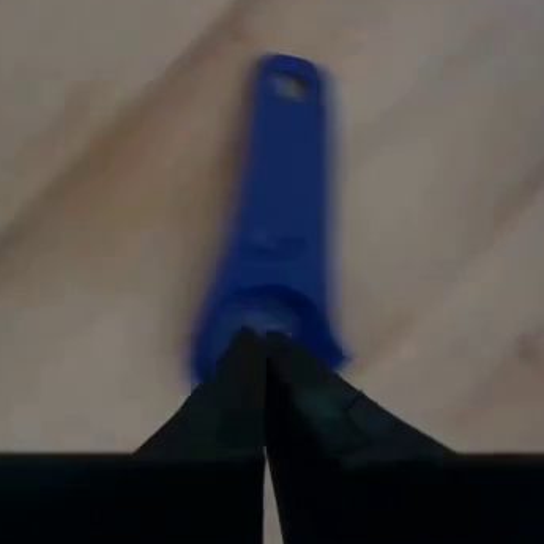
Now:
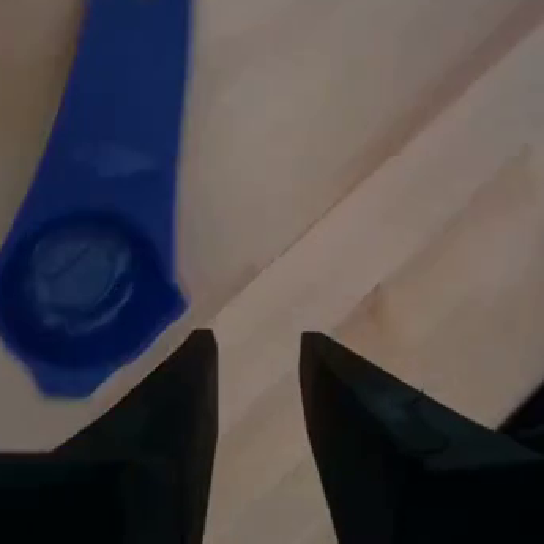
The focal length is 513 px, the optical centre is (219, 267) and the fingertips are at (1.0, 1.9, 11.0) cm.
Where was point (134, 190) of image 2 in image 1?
[294, 264]
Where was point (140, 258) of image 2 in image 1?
[304, 318]
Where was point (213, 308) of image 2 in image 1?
[376, 357]
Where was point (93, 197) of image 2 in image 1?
[266, 270]
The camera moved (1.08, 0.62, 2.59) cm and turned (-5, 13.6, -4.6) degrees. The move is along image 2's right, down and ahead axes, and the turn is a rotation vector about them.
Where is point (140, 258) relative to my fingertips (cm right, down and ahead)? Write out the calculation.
Same point in image 1: (304, 318)
Lens distortion: small
With the camera's turn undone = (304, 318) rotated by (5, -13.6, 4.6) degrees = (179, 274)
Disparity in x = 179 - 140 = 39 px
Pixels from centre = 179 - 219 = -40 px
Depth = (focal length * move right - pixels from centre * move ahead) / disparity = (513 * 1.08 - (-40) * 2.59) / 39 = (554.04 - (-103.6)) / 39 = 657.64 / 39 = 16.9 cm
Right of the camera = (x - centre x) * depth / focal length = (140 - 219) * 16.9 / 513 = -2.6 cm
Down from the camera = (y - centre y) * depth / focal length = (258 - 267) * 16.9 / 513 = -0.3 cm
From the fingertips = (right, down, depth) - fingertips = (-2.6, -0.3, 16.9) - (1.0, 1.9, 11.0) = (-3.6, -2.2, 5.9) cm
Would closing now pinch that exact spot? no
